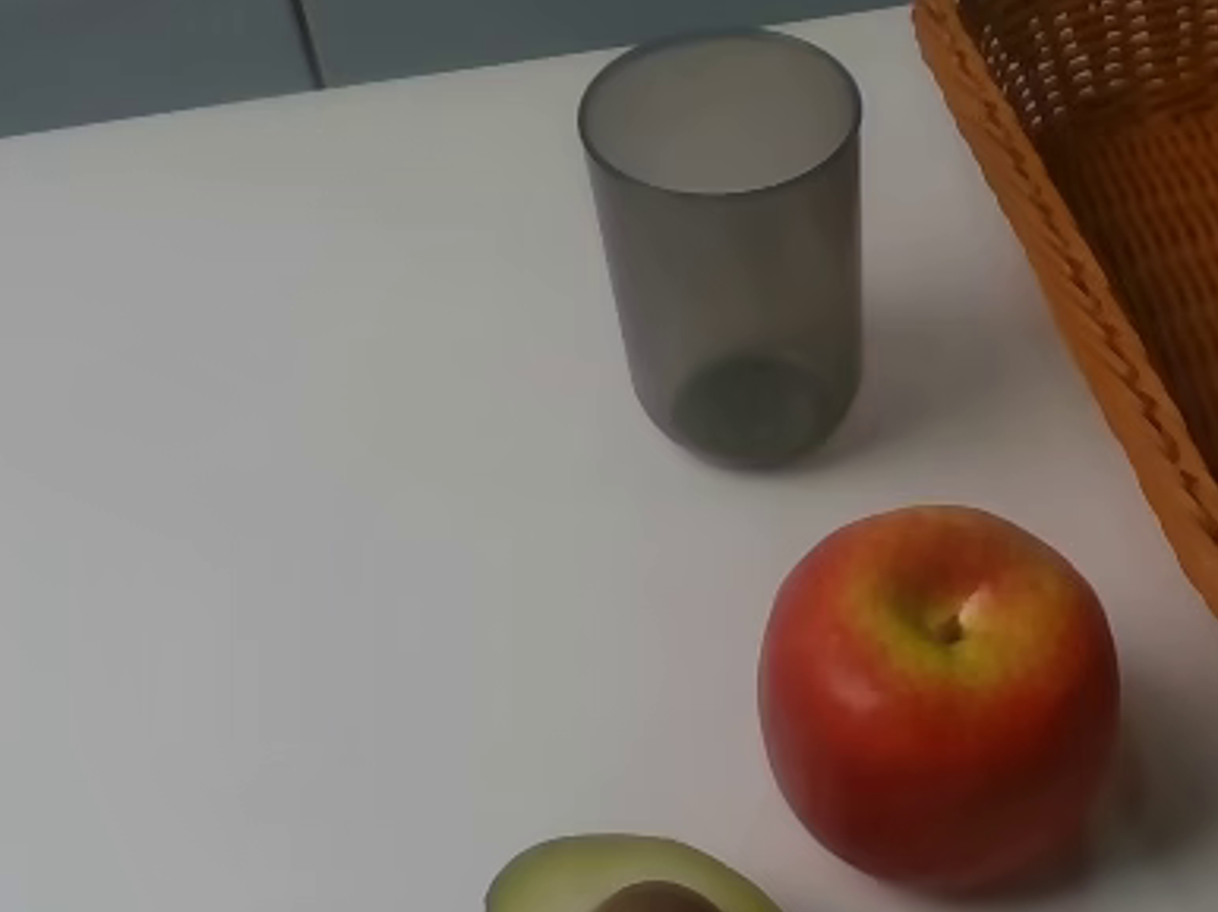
(1) Toward which side of the frame must the apple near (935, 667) be moved to get to the grey translucent cup? Say left or right.
Solution: left
(2) As seen in the frame, should the apple be carried up or down to reach the grey translucent cup?
Solution: up
(3) Would a finger opening of 0.13 metres be too small for the apple? Write 1 for yes and 0 for no.
Solution: 0
(4) Does the grey translucent cup span more than 0.14 metres in width? Write 1 for yes and 0 for no.
Solution: 0
